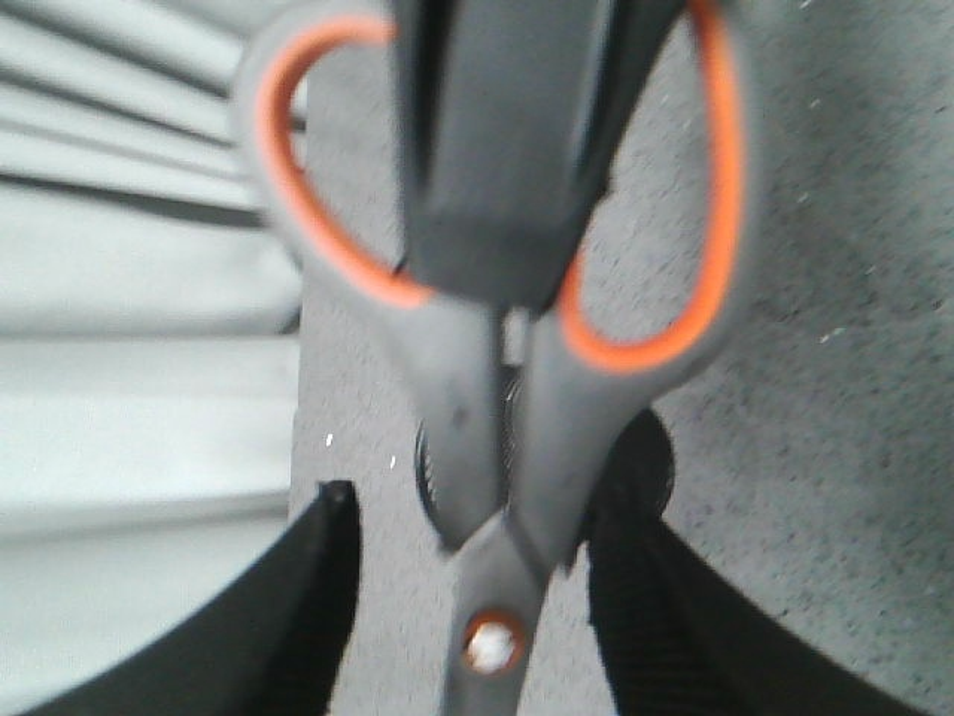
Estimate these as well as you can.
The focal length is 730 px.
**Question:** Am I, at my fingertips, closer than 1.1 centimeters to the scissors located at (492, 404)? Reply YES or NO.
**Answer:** NO

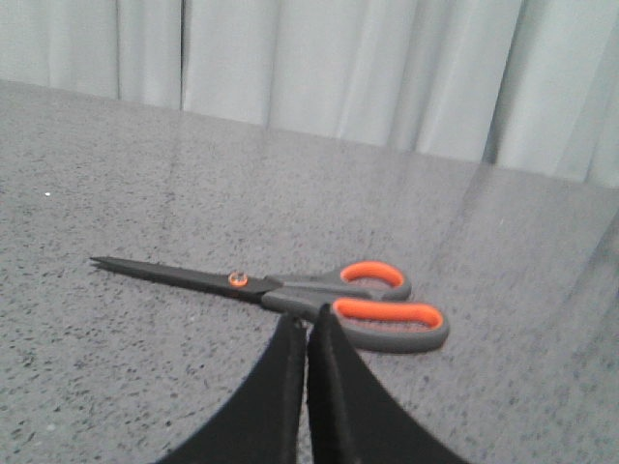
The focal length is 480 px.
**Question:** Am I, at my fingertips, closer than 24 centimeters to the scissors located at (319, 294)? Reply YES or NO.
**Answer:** YES

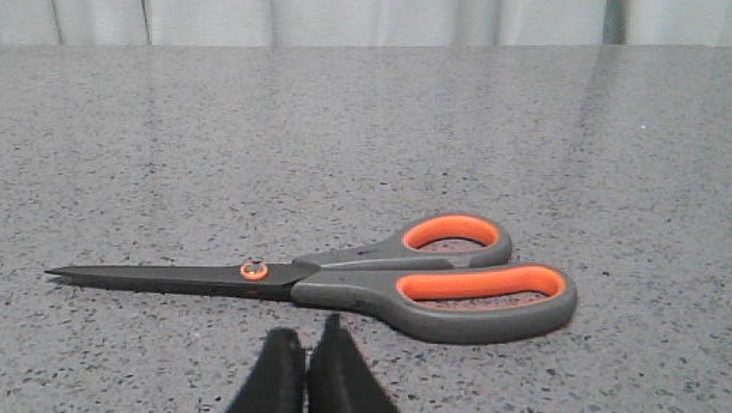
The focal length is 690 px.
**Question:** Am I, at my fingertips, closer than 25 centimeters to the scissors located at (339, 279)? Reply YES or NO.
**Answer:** YES

